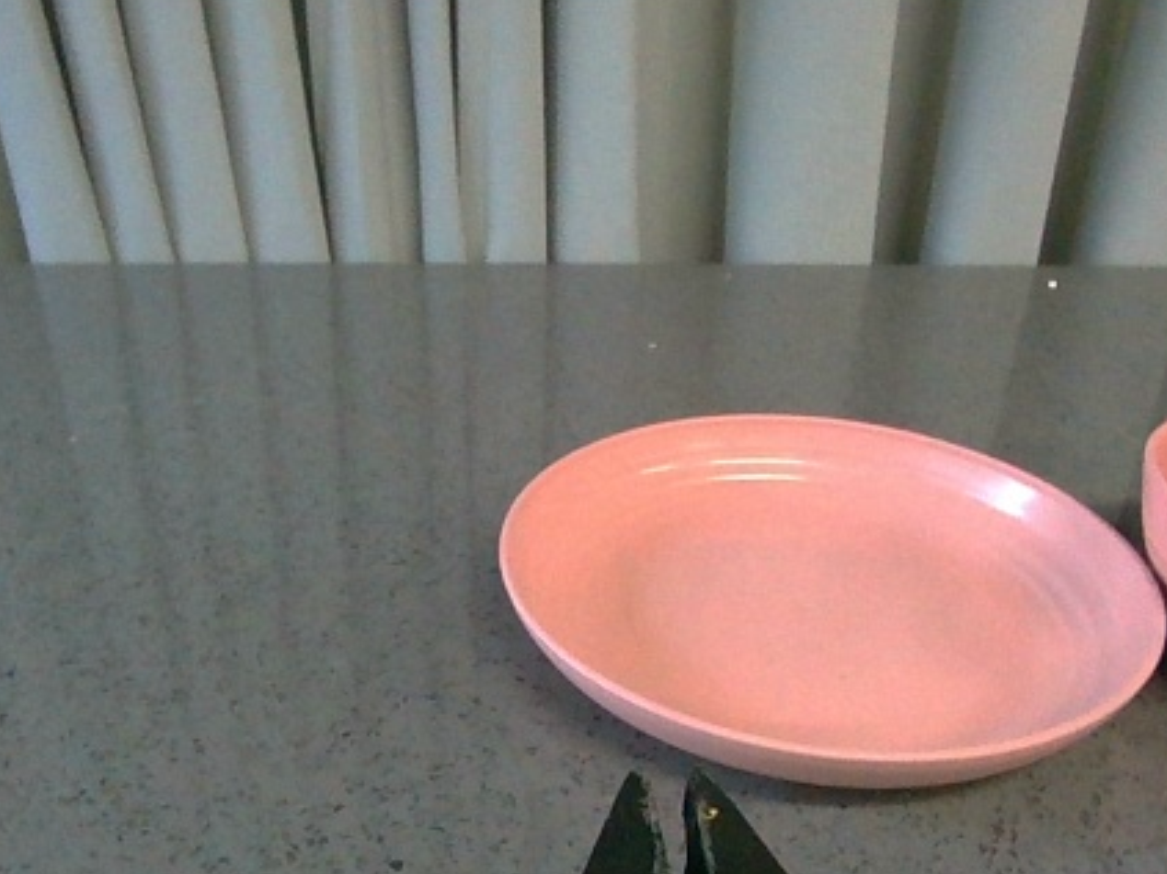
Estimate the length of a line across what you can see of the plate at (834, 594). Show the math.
True span: about 18.2 cm
Edge pixels: (499, 542), (1156, 661)
Span in the image = sqrt((1156 - 499)^2 + (661 - 542)^2) = 668 px
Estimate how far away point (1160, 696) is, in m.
0.313
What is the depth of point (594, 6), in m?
0.619
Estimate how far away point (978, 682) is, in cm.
31.3
